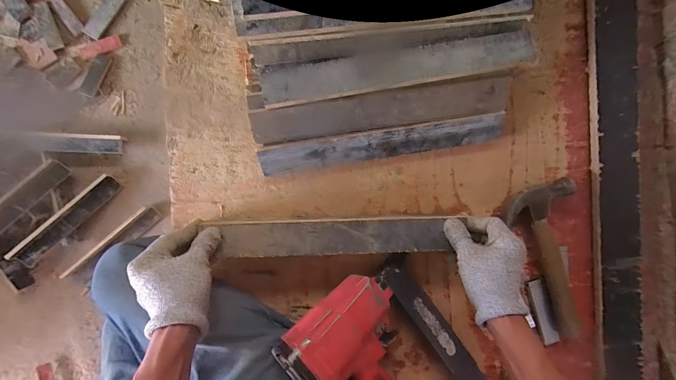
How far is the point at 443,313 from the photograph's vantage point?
1.546 feet

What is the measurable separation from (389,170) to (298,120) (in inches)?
6.34

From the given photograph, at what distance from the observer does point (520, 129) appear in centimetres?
46.2

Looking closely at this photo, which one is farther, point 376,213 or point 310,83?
point 376,213

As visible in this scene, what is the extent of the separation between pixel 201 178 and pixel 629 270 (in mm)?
679

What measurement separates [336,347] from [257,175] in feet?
0.887

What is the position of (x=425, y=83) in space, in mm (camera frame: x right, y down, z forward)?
(118, -144, 390)

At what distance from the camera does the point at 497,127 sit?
0.442 metres

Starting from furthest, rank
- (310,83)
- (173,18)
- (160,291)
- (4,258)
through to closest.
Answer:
(4,258), (173,18), (310,83), (160,291)

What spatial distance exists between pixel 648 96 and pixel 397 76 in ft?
1.450

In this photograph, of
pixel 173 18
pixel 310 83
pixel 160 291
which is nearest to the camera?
pixel 160 291

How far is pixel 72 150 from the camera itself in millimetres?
1006

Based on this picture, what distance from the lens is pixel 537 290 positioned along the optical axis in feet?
1.547

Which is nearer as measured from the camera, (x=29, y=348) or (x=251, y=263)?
(x=251, y=263)

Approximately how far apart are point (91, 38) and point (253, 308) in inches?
46.87

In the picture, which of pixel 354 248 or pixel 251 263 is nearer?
pixel 354 248

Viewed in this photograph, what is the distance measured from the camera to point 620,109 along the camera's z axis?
0.450 meters

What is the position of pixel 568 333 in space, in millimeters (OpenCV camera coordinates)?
(383, 238, 482)

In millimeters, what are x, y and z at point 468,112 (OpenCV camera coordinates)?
(188, -111, 418)

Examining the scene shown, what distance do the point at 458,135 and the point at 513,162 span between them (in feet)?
0.368

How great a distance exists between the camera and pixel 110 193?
1072 millimetres

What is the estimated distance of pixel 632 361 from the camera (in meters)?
0.483

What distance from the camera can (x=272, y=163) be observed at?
435 millimetres
